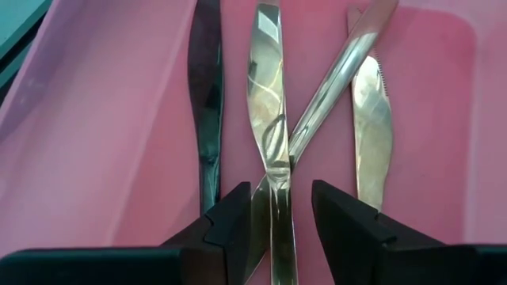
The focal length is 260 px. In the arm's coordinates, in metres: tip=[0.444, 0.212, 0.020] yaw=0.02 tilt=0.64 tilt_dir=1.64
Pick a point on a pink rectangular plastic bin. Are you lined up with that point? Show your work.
Pink rectangular plastic bin: pixel (99, 184)
Where the gripper would land if lowered vertically: (278, 192)
Gap right in the picture ≈ -0.089 m
Gap up in the picture ≈ 0.005 m
Picture right, in the arm's axes = (cos(yaw), sin(yaw)) = (cos(0.02), sin(0.02)) = (1.000, 0.020)
Picture up, in the arm's axes = (-sin(yaw), cos(yaw)) = (-0.020, 1.000)
Move = gap right × picture right + gap up × picture up = -0.089 × (1.000, 0.020) + 0.005 × (-0.020, 1.000) = (-0.089, 0.003) m
New position = tip + move = (0.444, 0.212) + (-0.089, 0.003) = (0.355, 0.215) m
Length of the move = √((-0.089)² + 0.003²) = 0.089 m
Lined up (within 0.02 m)? 0.089 ≥ 0.02, so no
